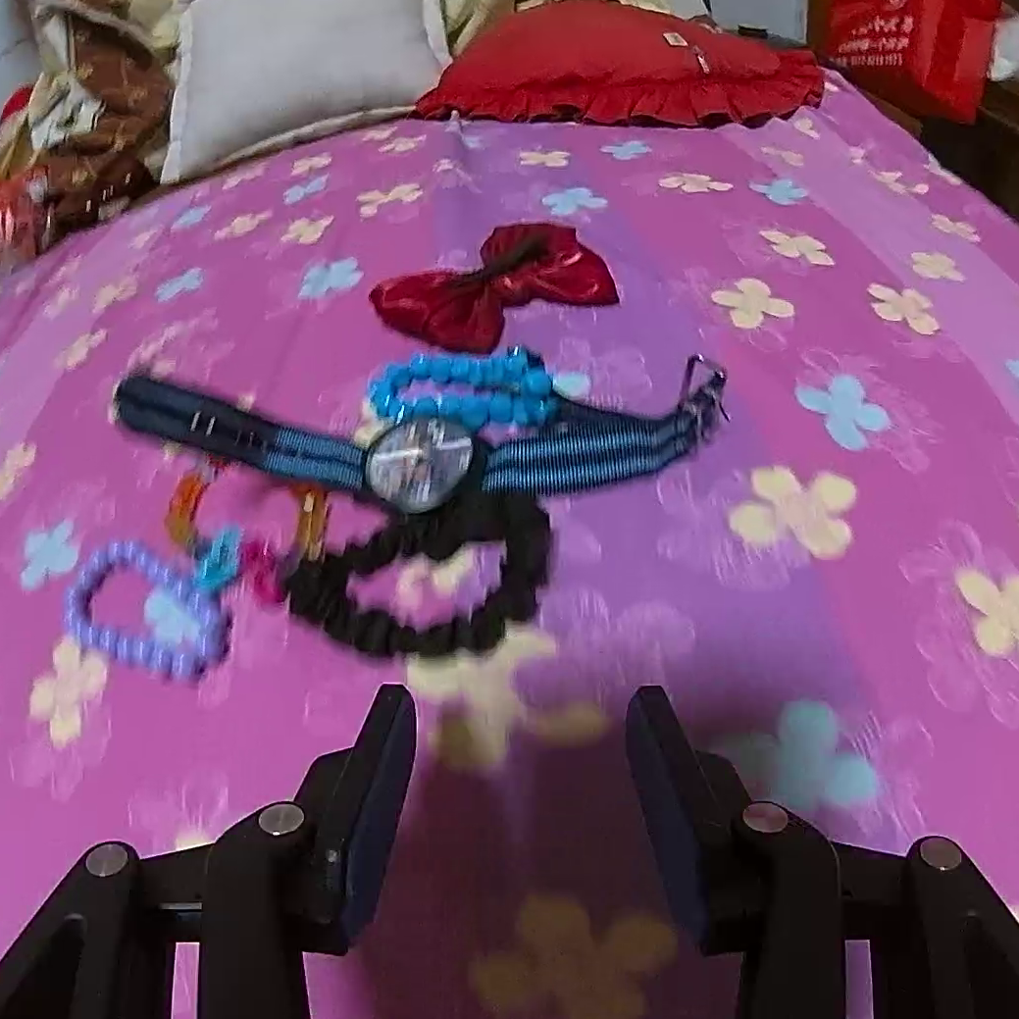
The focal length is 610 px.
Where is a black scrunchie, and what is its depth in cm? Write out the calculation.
Position in the image: (475, 520)
Endpoints: (325, 631), (551, 542)
Size in the image = sqrt((551 - 325)^2 + (631 - 542)^2) = 243 px
True size: about 6.8 cm
Depth = focal length * true size / size in the image = 610 * 6.8 / 243 = 17.1 cm
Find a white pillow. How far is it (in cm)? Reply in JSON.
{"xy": [295, 55], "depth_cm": 54.9}
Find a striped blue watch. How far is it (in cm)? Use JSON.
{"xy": [420, 462], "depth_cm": 18.9}
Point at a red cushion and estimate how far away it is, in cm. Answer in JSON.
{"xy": [567, 59], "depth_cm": 41.0}
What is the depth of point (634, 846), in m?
0.128
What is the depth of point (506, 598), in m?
0.159
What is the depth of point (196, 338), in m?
0.279
